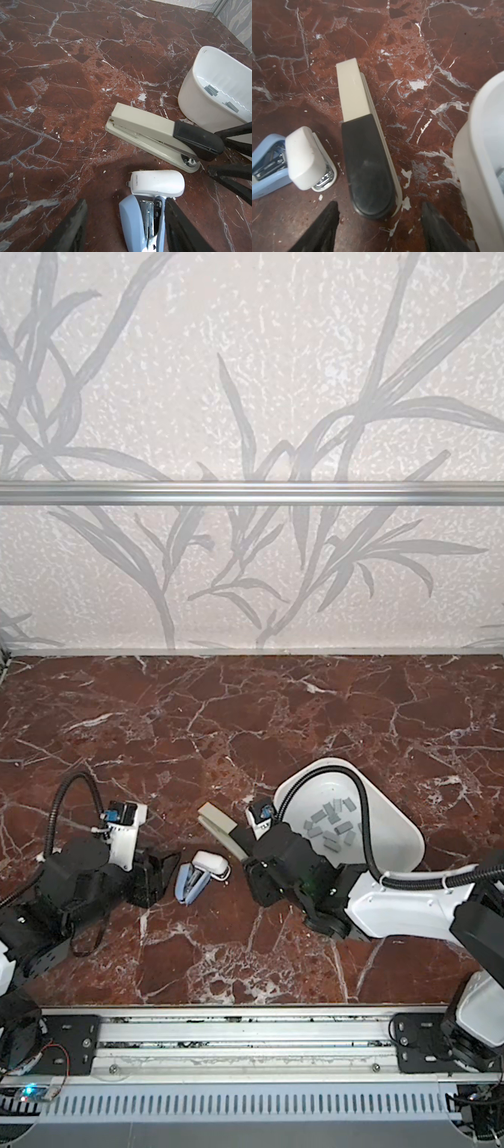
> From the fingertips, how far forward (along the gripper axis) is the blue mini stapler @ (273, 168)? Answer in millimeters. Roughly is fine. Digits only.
43
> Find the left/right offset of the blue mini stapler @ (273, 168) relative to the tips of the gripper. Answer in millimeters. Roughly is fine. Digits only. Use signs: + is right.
-98
